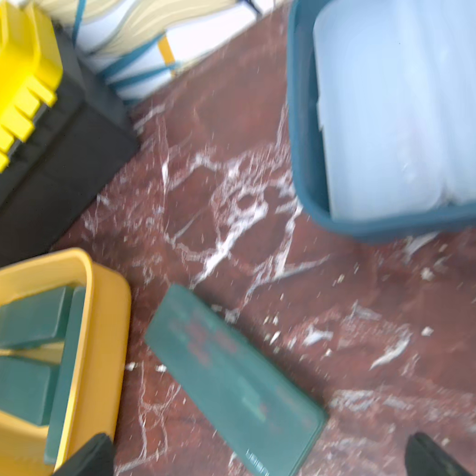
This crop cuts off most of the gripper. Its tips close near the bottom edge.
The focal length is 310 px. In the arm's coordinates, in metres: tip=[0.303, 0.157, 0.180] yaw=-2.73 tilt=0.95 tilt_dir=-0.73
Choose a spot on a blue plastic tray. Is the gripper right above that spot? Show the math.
Blue plastic tray: pixel (302, 123)
Where the gripper would land: (369, 421)
Offset right in the image ≈ -0.012 m
Offset up in the image ≈ 0.204 m
Image right, in the arm's axes = (cos(yaw), sin(yaw)) = (cos(-2.73), sin(-2.73)) = (-0.916, -0.400)
Image up, in the arm's axes = (-sin(yaw), cos(yaw)) = (0.400, -0.916)
Move = offset right × image right + offset up × image up = -0.012 × (-0.916, -0.400) + 0.204 × (0.400, -0.916) = (0.093, -0.182) m
Target = tip + move = (0.303, 0.157) + (0.093, -0.182) = (0.396, -0.025) m
Length of the move = √(0.093² + (-0.182)²) = 0.204 m
Lined up (within 0.02 m)? 0.204 ≥ 0.02, so no
